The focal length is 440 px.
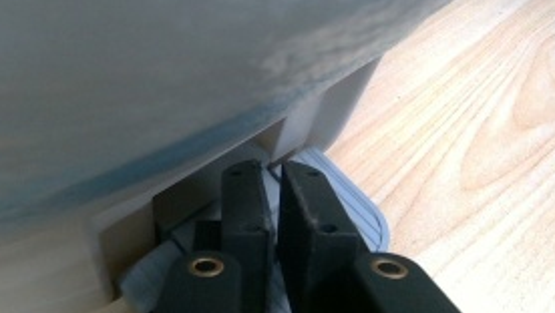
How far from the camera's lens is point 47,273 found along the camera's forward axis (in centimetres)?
7.8

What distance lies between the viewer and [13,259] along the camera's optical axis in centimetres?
7.1

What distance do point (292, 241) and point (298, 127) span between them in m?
0.040

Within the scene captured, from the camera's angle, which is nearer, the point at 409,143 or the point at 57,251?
the point at 57,251

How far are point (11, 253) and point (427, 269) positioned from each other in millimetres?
109

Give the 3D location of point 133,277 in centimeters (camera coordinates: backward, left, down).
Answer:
(-9.0, 3.1, 2.6)

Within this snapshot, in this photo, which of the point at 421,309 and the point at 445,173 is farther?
the point at 445,173

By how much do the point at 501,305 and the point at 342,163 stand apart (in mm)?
61

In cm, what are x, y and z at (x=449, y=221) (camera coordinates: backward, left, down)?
(-14.3, -5.3, 2.1)

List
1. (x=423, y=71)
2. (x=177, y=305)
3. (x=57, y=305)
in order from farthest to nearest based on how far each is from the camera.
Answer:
(x=423, y=71) > (x=57, y=305) > (x=177, y=305)

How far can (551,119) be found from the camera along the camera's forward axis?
0.587 ft

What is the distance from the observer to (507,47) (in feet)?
0.673

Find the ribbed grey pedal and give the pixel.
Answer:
(352, 207)

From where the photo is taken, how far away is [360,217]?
0.379ft

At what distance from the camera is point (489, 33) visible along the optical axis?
0.690ft

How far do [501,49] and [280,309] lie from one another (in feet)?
0.551

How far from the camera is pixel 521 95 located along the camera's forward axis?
7.31 inches

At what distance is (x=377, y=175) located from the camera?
0.150 m
